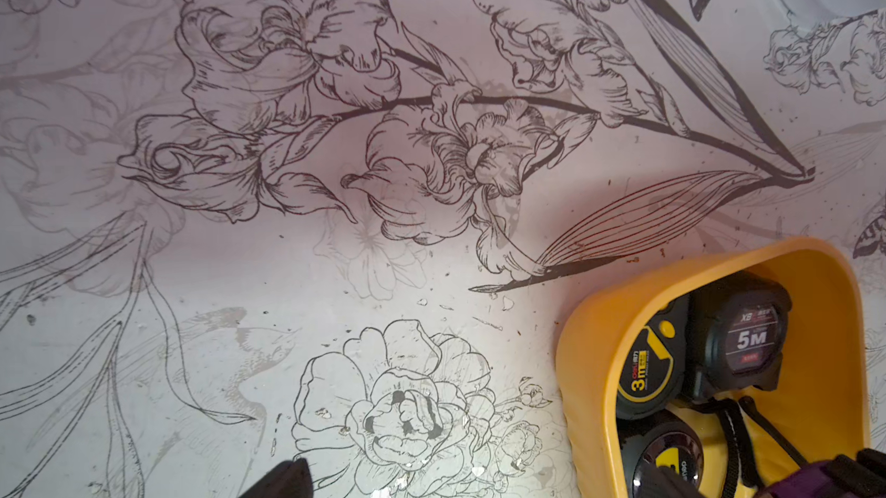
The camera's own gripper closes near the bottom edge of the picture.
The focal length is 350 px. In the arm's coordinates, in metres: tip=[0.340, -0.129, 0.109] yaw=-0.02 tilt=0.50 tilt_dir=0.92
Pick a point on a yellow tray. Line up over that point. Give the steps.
Yellow tray: at (817, 404)
Spot straight below the gripper: (422, 371)
Gap right in the picture ≈ 0.231 m
Gap up in the picture ≈ -0.026 m
Picture right, in the arm's axes = (cos(yaw), sin(yaw)) = (cos(-0.02), sin(-0.02)) = (1.000, -0.020)
Picture up, in the arm's axes = (-sin(yaw), cos(yaw)) = (0.020, 1.000)
Move = gap right × picture right + gap up × picture up = 0.231 × (1.000, -0.020) + (-0.026) × (0.020, 1.000) = (0.230, -0.031) m
New position = tip + move = (0.340, -0.129) + (0.230, -0.031) = (0.570, -0.160) m
Distance to move = √(0.230² + (-0.031)²) = 0.232 m
Lined up before the move (within 0.02 m)? 0.232 ≥ 0.02, so no
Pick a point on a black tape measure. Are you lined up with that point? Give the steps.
Black tape measure: at (656, 360)
Spot straight below the gripper: (422, 371)
Gap right in the picture ≈ 0.118 m
Gap up in the picture ≈ 0.005 m
Picture right, in the arm's axes = (cos(yaw), sin(yaw)) = (cos(-0.02), sin(-0.02)) = (1.000, -0.020)
Picture up, in the arm's axes = (-sin(yaw), cos(yaw)) = (0.020, 1.000)
Move = gap right × picture right + gap up × picture up = 0.118 × (1.000, -0.020) + 0.005 × (0.020, 1.000) = (0.118, 0.003) m
New position = tip + move = (0.340, -0.129) + (0.118, 0.003) = (0.458, -0.126) m
Distance to move = √(0.118² + 0.003²) = 0.118 m
Lined up (within 0.02 m)? 0.118 ≥ 0.02, so no
